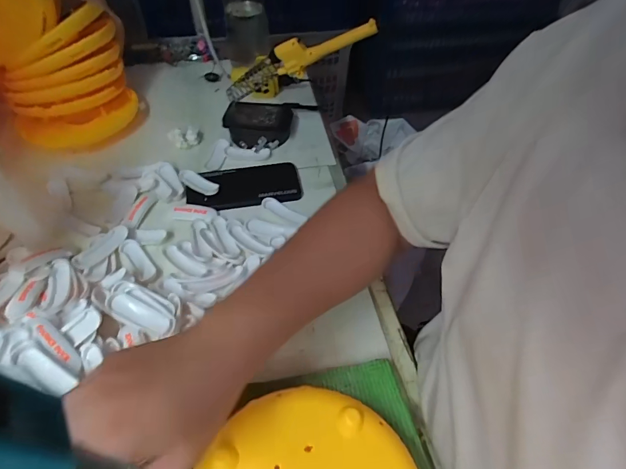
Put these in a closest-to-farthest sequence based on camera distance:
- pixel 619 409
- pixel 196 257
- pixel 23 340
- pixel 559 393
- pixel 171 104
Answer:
pixel 619 409
pixel 559 393
pixel 23 340
pixel 196 257
pixel 171 104

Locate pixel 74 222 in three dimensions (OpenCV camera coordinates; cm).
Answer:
(-30.7, -1.6, 49.2)

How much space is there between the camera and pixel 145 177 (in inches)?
21.63

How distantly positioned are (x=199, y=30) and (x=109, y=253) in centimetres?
54.4

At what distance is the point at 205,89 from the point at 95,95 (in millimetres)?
201

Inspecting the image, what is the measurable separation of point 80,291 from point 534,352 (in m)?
0.434

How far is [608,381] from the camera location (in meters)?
0.190

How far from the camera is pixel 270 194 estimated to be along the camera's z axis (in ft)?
1.750

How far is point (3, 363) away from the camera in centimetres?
32.8

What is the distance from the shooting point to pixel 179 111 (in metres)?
0.723

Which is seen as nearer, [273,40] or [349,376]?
[349,376]

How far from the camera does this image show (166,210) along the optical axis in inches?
20.41

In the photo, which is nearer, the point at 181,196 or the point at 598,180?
the point at 598,180

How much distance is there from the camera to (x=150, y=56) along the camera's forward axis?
2.457 ft

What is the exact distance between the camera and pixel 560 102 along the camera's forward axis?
0.759 ft

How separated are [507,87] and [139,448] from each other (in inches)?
12.58

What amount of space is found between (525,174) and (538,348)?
106 millimetres

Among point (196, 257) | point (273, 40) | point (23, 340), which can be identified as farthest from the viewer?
point (273, 40)

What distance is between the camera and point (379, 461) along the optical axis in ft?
0.976

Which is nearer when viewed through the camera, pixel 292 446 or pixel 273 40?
pixel 292 446

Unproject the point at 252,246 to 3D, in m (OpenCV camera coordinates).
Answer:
(-0.076, 0.015, 0.474)

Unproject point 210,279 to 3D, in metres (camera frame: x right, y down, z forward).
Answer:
(-0.119, 0.052, 0.446)
